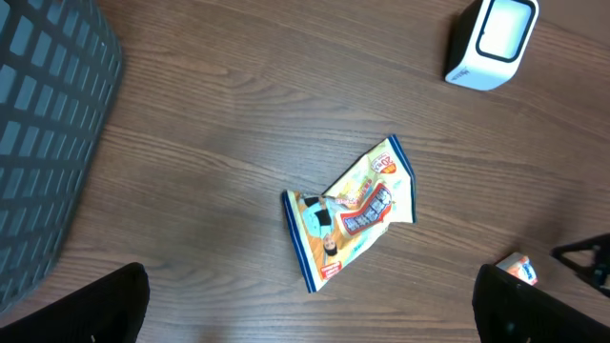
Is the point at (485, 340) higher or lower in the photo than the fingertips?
Lower.

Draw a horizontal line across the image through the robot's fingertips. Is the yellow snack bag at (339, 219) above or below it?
Above.

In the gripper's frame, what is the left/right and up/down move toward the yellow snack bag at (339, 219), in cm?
Right: 4.5 cm, down: 16.8 cm.

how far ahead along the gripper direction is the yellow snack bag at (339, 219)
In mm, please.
275 mm.

